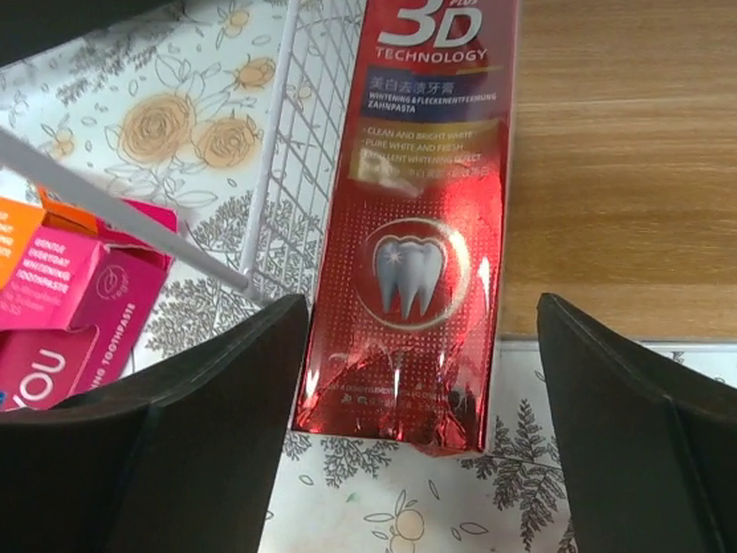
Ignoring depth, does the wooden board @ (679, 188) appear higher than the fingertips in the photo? Yes.
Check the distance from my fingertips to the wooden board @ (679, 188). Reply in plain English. Roughly 0.111 m.
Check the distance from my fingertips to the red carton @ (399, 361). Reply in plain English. Roughly 0.016 m.
